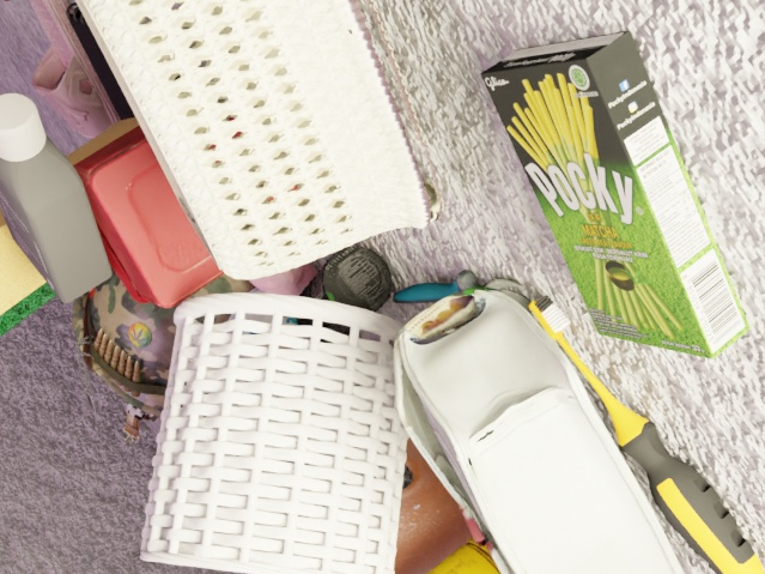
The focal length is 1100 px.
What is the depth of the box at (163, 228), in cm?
84.6
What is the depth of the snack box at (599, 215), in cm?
50.3
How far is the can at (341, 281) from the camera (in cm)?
86.0
